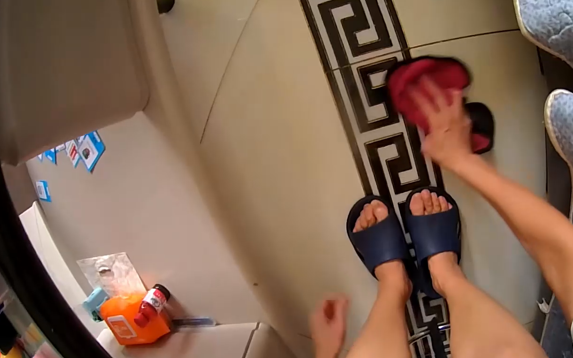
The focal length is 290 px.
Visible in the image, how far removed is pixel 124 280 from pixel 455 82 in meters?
0.812

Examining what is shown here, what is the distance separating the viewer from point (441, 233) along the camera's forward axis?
1.562ft

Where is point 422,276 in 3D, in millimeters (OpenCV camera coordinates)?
(284, 209, 543)

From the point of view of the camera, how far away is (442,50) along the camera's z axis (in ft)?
1.479

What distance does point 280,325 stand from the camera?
548mm

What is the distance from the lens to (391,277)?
484mm

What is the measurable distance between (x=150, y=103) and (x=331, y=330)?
47.3 centimetres

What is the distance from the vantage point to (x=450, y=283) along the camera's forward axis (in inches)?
15.82

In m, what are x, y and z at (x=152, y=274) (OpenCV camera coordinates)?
(-0.330, 0.214, 0.614)

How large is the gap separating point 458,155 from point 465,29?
0.330 m

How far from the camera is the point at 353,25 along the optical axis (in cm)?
44.2

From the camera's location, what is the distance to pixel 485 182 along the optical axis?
328 mm

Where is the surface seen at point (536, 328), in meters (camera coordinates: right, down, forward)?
(0.627, 0.392, 0.463)

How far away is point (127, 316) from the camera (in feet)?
1.730

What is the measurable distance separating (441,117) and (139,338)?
76.7 centimetres

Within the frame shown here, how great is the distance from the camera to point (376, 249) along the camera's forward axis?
1.738 ft
